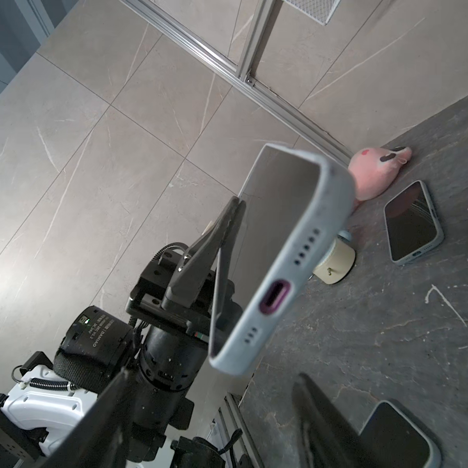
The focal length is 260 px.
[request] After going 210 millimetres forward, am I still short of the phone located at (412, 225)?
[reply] yes
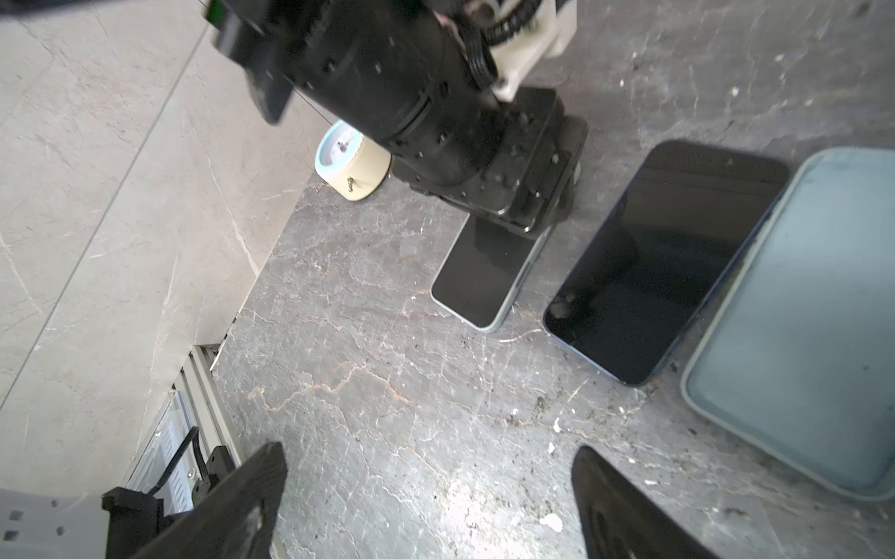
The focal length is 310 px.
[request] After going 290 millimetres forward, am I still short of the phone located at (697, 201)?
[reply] no
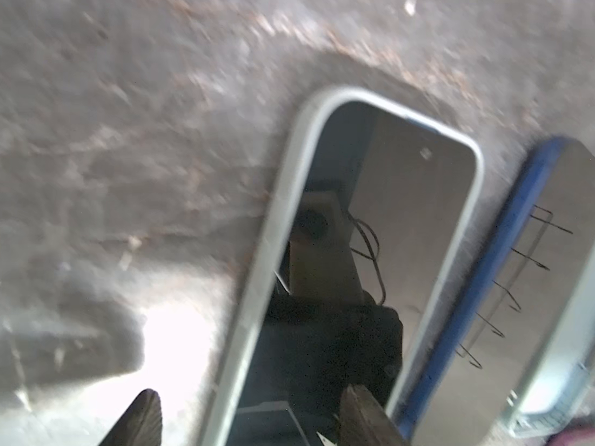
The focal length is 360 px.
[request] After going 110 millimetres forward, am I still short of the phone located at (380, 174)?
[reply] no
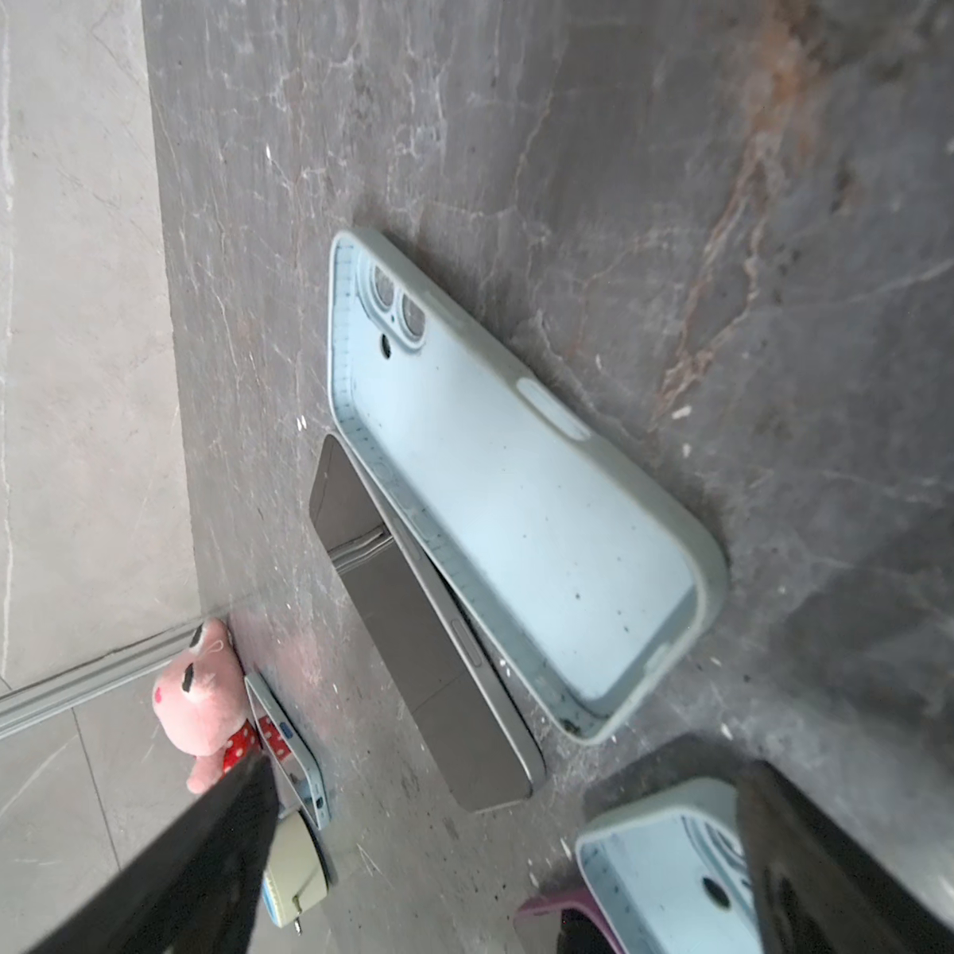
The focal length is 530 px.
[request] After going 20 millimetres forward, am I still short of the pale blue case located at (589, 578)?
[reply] yes
